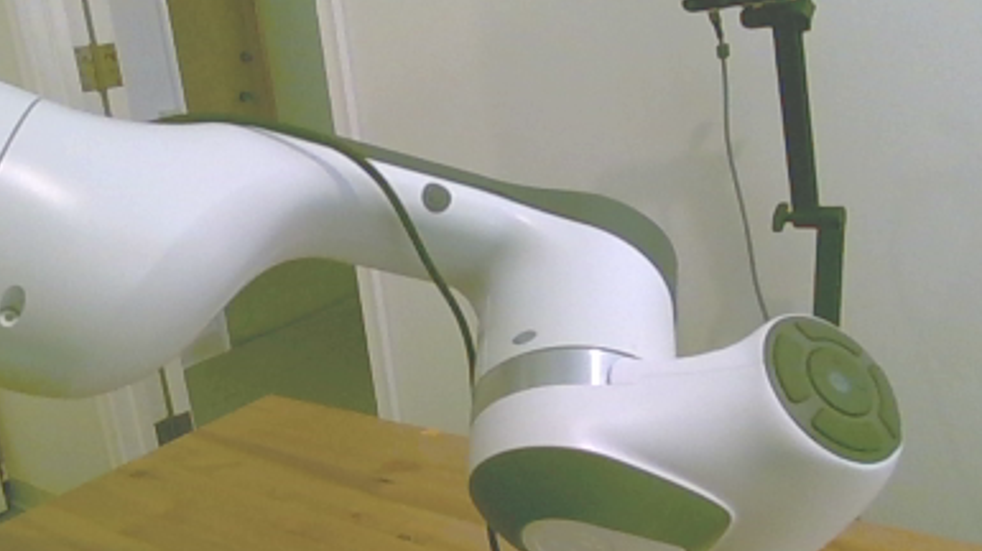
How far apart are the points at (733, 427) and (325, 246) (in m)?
0.195
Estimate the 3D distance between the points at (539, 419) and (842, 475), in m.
0.119
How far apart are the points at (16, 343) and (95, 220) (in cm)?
4.9
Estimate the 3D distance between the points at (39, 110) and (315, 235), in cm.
13.6
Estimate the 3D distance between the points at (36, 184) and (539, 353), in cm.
21.3
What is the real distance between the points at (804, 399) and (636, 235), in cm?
12.0
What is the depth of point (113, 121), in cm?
37.5
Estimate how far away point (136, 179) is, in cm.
35.5
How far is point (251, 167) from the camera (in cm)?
39.8
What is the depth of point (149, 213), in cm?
35.1
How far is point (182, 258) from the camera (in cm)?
35.6
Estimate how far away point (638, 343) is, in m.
0.436
